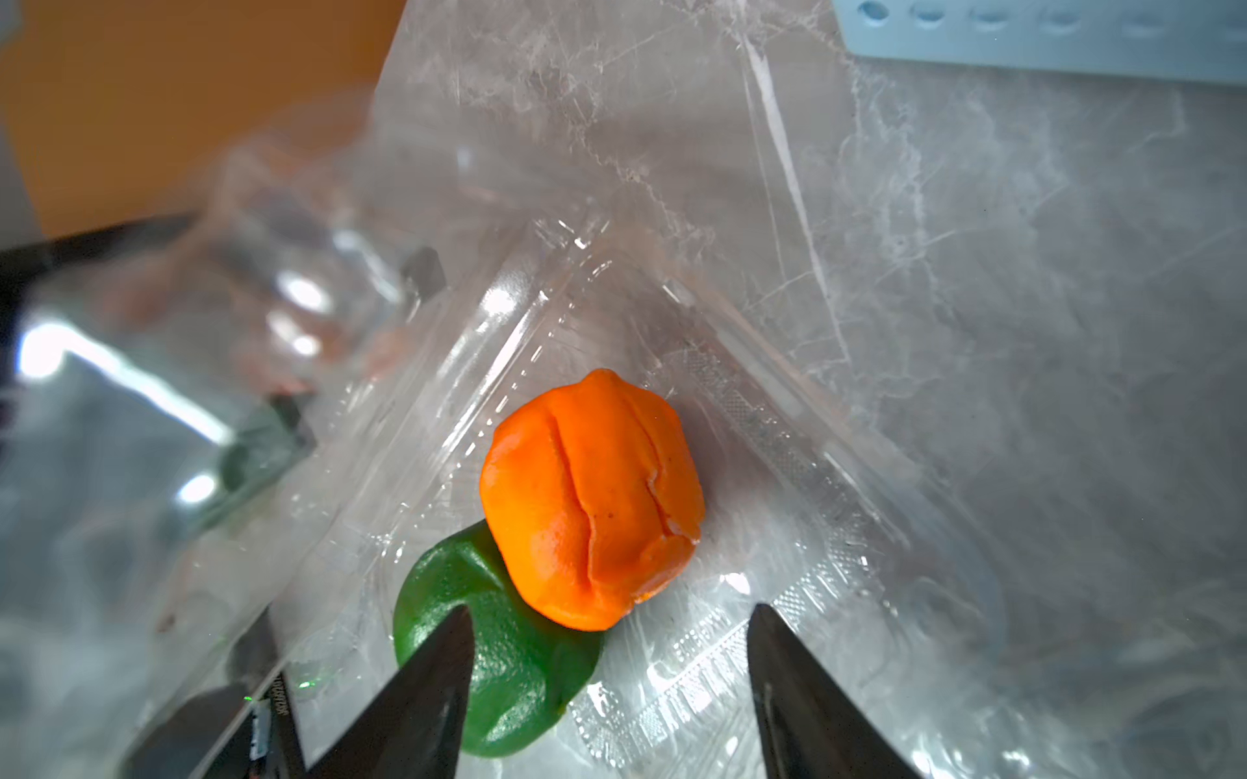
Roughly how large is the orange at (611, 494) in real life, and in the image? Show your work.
Physical size: about 6.5 cm
Edges: (497, 546), (692, 459)
Apparent size = sqrt((692 - 497)^2 + (546 - 459)^2) = 214 px
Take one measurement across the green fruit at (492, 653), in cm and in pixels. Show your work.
Physical size: about 6.8 cm
Edges: (408, 574), (560, 717)
Apparent size = sqrt((560 - 408)^2 + (717 - 574)^2) = 209 px
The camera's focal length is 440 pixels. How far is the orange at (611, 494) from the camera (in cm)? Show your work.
Distance from the camera = focal length * physical size / apparent size = 440 * 6.5 / 214 = 13.4 cm
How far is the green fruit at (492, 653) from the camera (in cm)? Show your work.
Distance from the camera = focal length * physical size / apparent size = 440 * 6.8 / 209 = 14.3 cm
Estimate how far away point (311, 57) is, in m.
0.415
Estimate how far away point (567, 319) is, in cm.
21.9
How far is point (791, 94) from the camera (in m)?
0.166
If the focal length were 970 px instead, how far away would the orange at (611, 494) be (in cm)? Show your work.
Distance from the camera = focal length * physical size / apparent size = 970 * 6.5 / 214 = 29.5 cm
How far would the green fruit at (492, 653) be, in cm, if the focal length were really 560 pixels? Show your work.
Distance from the camera = focal length * physical size / apparent size = 560 * 6.8 / 209 = 18.2 cm
